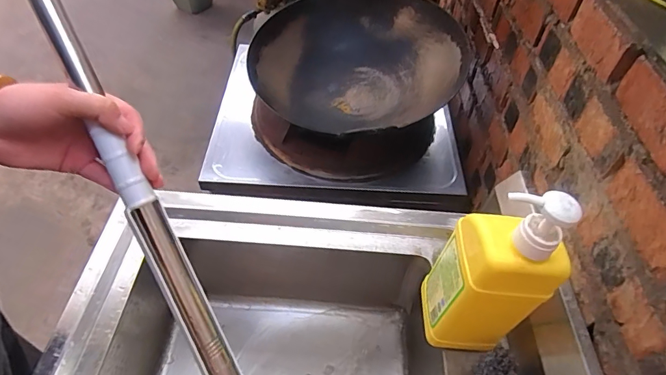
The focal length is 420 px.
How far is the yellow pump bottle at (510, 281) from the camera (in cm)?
44.5
